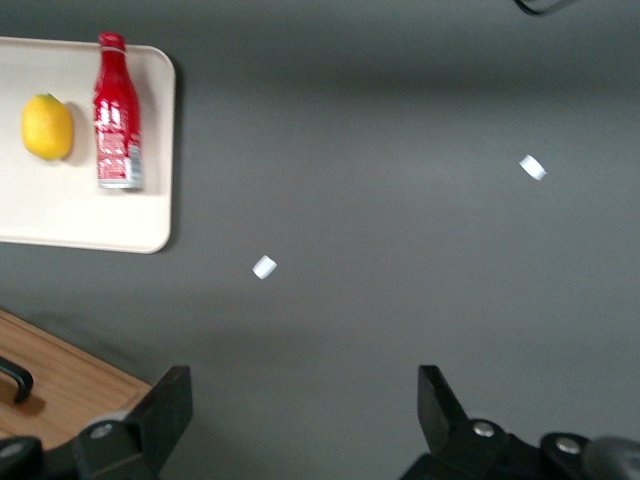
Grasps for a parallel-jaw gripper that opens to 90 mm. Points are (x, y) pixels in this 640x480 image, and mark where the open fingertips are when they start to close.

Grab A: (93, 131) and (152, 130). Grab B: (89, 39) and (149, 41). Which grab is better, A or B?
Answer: A

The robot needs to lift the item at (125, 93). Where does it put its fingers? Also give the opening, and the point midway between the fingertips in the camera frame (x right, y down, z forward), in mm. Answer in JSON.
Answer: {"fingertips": [[91, 123], [155, 125]], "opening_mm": 85, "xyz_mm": [-264, -153, 502]}

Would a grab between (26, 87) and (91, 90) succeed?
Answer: No

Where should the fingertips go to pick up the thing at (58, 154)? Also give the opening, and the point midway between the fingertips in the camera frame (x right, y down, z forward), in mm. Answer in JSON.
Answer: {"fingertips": [[45, 162], [57, 93]], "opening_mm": 90, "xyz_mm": [-353, -145, 494]}

